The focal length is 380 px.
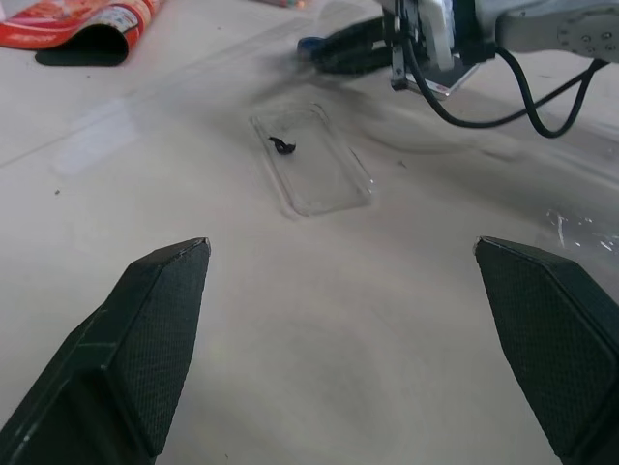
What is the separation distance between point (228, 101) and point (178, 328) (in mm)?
292

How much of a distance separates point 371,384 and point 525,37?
0.864ft

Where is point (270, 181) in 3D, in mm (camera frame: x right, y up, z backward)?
(-27, 36, -265)

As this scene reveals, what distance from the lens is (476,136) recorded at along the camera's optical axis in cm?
32.8

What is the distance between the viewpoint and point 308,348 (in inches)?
7.08

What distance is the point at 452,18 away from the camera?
267 mm

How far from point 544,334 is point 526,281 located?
0.011 m

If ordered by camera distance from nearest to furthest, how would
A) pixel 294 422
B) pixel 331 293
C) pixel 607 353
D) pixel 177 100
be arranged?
pixel 607 353 → pixel 294 422 → pixel 331 293 → pixel 177 100

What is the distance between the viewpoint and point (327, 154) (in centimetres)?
29.3

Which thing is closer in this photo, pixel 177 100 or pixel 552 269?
pixel 552 269

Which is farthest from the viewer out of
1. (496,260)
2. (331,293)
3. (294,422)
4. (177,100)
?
(177,100)

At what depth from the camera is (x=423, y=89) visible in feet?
0.999

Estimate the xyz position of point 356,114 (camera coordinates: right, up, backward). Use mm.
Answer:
(41, 105, -336)

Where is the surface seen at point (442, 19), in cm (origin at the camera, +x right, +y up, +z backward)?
(8.9, 14.4, -25.4)

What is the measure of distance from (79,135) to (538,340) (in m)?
0.313

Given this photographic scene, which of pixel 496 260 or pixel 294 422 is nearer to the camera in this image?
pixel 496 260

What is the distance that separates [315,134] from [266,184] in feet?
0.247

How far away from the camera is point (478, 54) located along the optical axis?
0.946ft

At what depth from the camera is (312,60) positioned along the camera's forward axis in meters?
0.384

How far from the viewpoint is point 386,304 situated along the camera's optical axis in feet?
0.661

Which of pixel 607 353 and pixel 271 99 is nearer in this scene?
pixel 607 353

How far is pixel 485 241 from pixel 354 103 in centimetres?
28.0

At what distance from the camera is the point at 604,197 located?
28.7cm
